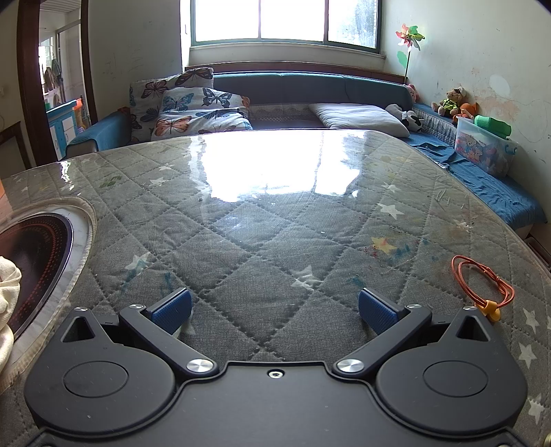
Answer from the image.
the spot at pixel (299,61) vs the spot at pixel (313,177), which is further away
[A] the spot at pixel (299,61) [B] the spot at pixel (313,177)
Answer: [A]
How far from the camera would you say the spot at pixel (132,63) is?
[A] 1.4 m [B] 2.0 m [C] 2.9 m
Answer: [A]
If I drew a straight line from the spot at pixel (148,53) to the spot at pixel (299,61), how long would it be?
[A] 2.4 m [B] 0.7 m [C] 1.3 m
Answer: [C]
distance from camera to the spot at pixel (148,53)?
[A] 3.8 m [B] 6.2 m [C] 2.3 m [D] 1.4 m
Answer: [D]
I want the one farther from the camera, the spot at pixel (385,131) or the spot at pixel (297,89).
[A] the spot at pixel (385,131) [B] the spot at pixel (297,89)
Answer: [B]
